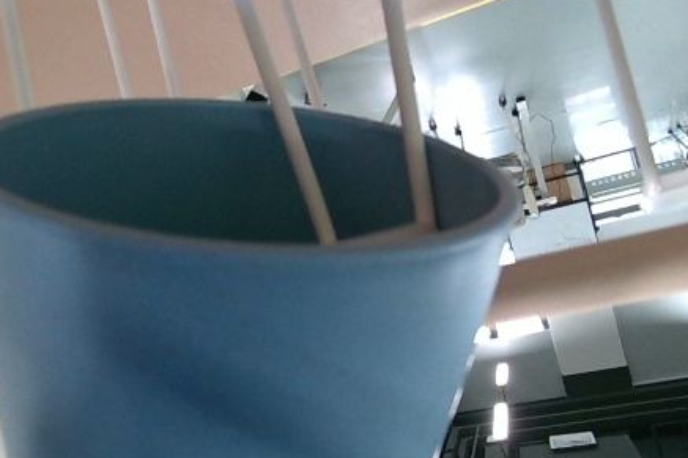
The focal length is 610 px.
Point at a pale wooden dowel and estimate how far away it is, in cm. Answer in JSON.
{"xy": [611, 269], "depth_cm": 11.9}
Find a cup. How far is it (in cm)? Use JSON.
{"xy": [233, 386], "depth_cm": 7.3}
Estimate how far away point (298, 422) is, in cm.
7.7
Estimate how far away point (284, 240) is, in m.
0.126
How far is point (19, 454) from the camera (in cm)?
8.9
